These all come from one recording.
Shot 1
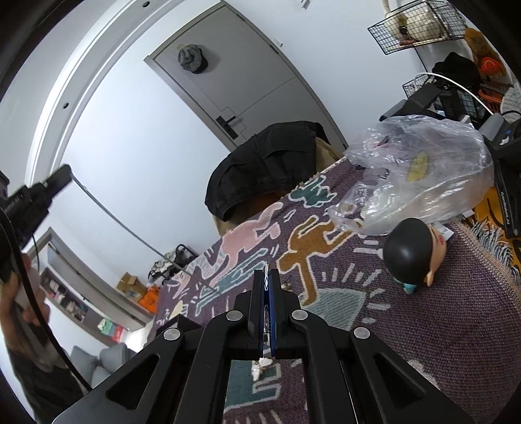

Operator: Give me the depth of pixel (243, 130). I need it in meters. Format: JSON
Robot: {"result_m": 1.52}
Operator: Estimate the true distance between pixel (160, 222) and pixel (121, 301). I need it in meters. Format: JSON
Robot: {"result_m": 1.54}
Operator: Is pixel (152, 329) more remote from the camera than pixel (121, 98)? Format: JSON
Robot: {"result": false}
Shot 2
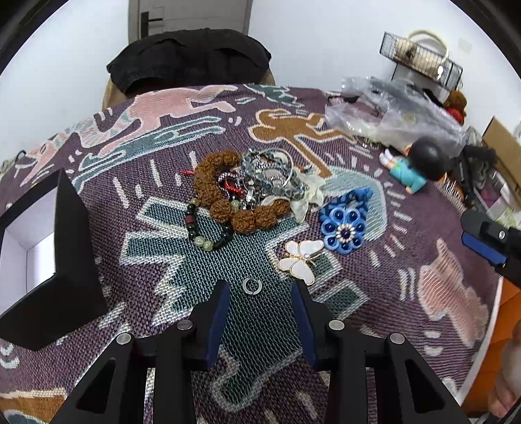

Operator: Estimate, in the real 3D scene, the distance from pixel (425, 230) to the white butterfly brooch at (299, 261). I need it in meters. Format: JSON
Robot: {"result_m": 0.18}
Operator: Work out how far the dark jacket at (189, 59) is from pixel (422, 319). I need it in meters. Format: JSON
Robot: {"result_m": 0.70}
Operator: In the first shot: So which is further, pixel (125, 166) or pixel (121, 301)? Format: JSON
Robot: {"result": "pixel (121, 301)"}
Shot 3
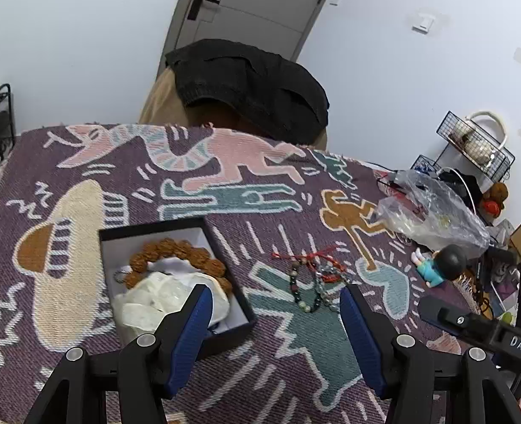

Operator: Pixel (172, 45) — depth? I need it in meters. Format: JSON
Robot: {"result_m": 1.25}
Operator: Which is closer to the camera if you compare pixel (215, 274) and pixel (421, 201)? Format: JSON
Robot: {"result": "pixel (215, 274)"}
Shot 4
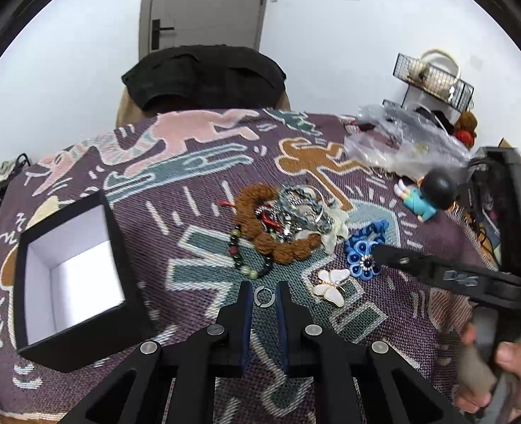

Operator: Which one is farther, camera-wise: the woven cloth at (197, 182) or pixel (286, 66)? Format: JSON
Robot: {"result": "pixel (286, 66)"}
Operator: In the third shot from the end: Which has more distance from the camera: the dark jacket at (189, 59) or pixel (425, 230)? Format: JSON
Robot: {"result": "dark jacket at (189, 59)"}
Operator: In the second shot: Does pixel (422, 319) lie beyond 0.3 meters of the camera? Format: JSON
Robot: {"result": false}
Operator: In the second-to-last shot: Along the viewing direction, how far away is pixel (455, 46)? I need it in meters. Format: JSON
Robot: {"result_m": 0.66}
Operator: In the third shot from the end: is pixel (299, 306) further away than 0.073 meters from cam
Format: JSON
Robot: {"result": true}
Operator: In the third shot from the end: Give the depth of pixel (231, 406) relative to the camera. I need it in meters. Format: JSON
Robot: {"result_m": 0.08}
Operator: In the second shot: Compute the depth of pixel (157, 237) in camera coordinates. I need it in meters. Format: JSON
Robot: {"result_m": 0.15}
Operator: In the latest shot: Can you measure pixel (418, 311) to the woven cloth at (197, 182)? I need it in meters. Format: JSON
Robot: {"result_m": 0.29}
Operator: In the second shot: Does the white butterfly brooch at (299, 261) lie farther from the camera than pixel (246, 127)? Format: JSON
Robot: {"result": false}
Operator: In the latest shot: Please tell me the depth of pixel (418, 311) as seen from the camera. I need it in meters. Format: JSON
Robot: {"result_m": 0.16}
